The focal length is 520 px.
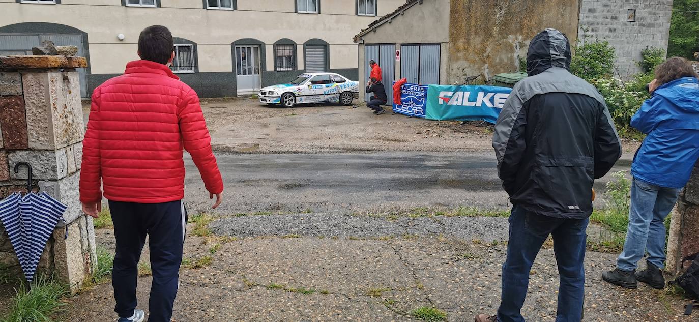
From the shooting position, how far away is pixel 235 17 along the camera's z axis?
25594 millimetres

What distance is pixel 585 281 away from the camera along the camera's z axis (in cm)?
449

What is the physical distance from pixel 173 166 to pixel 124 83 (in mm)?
578

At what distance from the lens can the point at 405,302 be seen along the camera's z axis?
3977 millimetres

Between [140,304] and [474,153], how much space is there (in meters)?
9.15

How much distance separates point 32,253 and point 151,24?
2221cm

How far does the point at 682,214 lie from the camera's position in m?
4.31

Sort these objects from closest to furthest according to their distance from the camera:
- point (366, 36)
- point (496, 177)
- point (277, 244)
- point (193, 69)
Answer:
point (277, 244), point (496, 177), point (366, 36), point (193, 69)

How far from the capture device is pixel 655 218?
4.37 meters

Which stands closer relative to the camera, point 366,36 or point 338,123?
point 338,123

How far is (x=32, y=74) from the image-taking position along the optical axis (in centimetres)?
361

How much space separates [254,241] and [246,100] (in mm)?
20826

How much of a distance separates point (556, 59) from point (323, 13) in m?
25.9

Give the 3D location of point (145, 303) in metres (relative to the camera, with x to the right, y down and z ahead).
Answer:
(-1.54, 1.07, 3.93)

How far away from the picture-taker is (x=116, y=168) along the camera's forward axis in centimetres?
317

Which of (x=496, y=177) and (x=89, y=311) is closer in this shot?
(x=89, y=311)

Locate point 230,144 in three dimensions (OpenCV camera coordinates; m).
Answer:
(-2.99, -0.41, 13.04)

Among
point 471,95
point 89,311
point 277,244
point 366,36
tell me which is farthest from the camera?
point 366,36

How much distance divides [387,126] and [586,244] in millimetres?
11019

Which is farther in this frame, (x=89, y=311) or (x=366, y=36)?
(x=366, y=36)

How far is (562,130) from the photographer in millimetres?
3092

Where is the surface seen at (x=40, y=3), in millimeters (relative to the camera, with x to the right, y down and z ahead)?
(-12604, -6442, 21281)

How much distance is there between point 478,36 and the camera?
17234 mm
